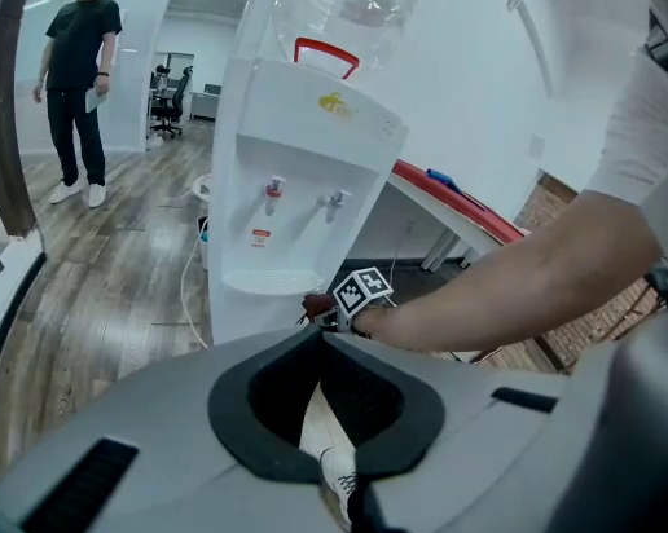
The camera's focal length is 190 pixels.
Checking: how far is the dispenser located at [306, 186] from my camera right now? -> 30.7 centimeters
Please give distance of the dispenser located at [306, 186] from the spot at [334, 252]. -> 18.0 centimeters
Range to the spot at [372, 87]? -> 55.8 centimeters
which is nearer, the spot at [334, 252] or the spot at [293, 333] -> the spot at [293, 333]
